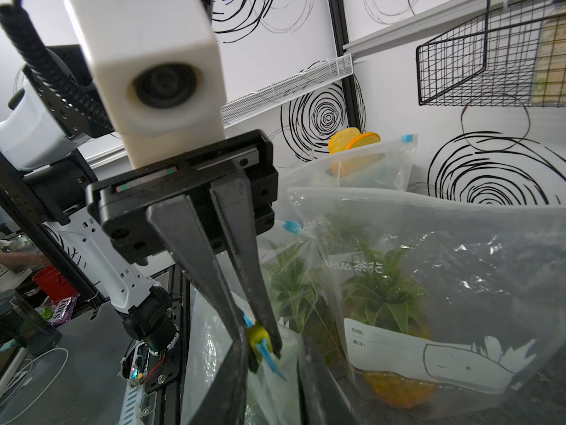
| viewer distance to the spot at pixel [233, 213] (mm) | 114 |
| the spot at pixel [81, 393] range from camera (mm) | 492 |
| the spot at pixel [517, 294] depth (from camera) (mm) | 192 |
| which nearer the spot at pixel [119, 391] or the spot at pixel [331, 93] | spot at pixel [119, 391] |
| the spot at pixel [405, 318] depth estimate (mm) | 247 |
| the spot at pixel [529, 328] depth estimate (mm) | 198 |
